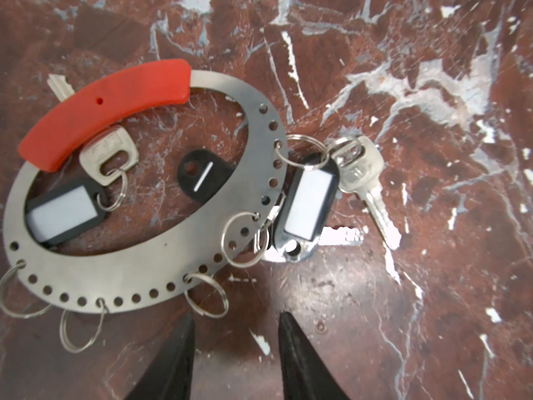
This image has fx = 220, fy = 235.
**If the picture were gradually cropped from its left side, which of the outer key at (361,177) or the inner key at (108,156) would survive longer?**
the outer key

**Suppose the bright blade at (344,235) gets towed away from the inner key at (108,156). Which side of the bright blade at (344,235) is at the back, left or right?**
left

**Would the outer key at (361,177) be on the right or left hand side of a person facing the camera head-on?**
left

